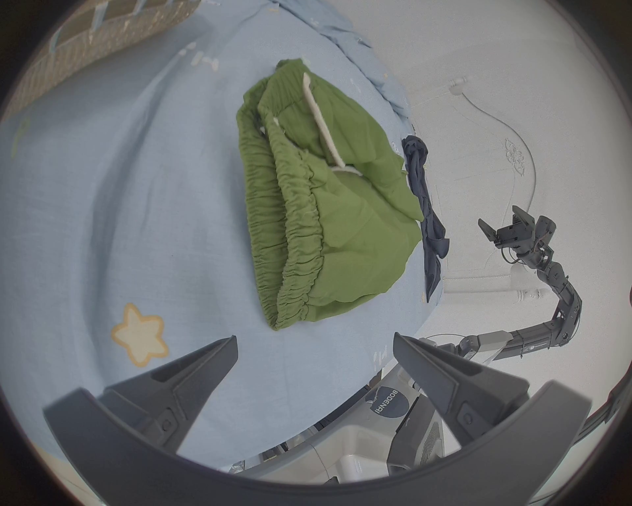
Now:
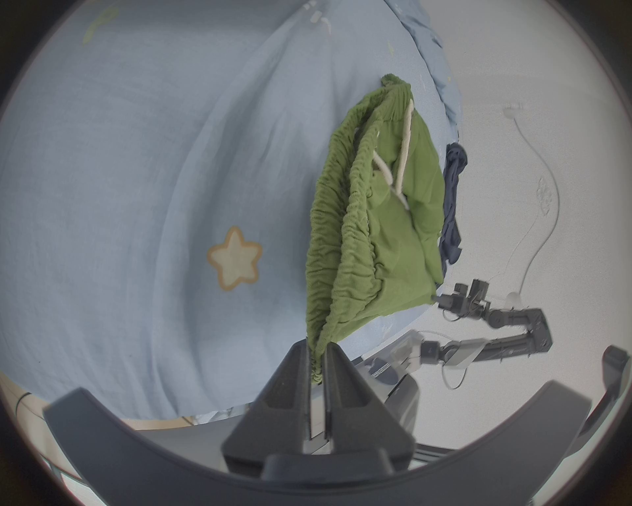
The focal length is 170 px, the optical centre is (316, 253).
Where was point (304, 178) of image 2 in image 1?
[195, 231]
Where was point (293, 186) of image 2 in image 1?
[183, 244]
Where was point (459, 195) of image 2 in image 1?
[431, 187]
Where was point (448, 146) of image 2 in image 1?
[404, 140]
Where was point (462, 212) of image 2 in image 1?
[439, 202]
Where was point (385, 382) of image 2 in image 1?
[392, 415]
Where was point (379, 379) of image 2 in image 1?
[383, 414]
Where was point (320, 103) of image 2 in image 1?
[204, 143]
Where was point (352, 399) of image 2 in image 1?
on the gripper
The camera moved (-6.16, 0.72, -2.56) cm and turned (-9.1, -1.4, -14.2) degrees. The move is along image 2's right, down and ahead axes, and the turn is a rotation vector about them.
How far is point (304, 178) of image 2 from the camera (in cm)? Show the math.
Same point in image 1: (195, 231)
Lens distortion: too large to triangulate
Depth ≈ 12.1 cm
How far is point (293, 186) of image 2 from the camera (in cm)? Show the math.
Same point in image 1: (183, 244)
Lens distortion: too large to triangulate
Depth ≈ 11.7 cm
